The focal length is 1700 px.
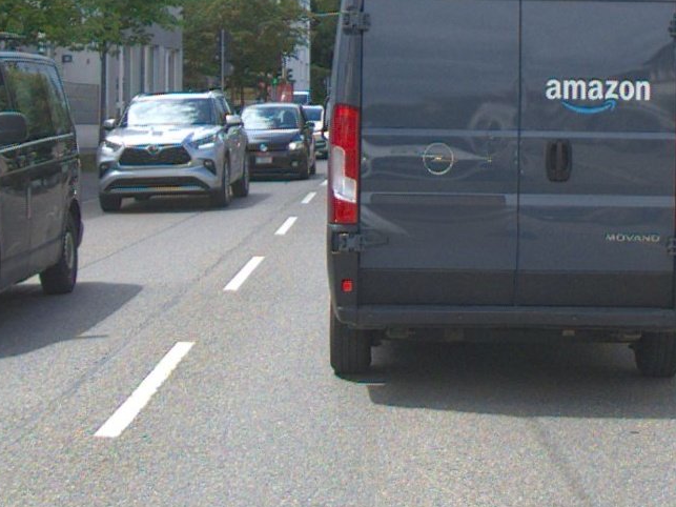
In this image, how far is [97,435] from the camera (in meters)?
8.07

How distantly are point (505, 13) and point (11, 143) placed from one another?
443 cm

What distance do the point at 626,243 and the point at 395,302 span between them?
3.97 ft

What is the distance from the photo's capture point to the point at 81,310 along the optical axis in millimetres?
13011

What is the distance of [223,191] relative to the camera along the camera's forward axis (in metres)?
25.8

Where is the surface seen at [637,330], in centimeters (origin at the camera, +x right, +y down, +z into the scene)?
(152, 37, 859)

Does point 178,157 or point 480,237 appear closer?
point 480,237

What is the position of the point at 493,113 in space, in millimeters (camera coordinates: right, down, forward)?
(795, -687, 8655)

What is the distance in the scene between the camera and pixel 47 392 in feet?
30.3

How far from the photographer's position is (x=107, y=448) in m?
7.81

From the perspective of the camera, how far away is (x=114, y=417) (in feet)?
27.9

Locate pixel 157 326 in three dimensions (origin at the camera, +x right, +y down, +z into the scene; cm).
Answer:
(-124, 48, 1193)

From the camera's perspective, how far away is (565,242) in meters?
8.69

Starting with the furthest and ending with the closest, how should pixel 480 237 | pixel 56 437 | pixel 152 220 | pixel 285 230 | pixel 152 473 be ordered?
pixel 152 220
pixel 285 230
pixel 480 237
pixel 56 437
pixel 152 473

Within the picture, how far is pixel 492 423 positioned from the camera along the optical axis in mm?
8375

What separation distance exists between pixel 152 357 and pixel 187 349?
1.21ft

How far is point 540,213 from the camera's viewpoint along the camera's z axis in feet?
28.4

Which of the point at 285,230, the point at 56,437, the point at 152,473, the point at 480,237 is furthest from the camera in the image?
the point at 285,230

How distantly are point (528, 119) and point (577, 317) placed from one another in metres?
1.00

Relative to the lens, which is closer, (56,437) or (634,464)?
(634,464)

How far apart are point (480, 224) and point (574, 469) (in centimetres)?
168

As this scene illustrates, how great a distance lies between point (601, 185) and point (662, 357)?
1.20m
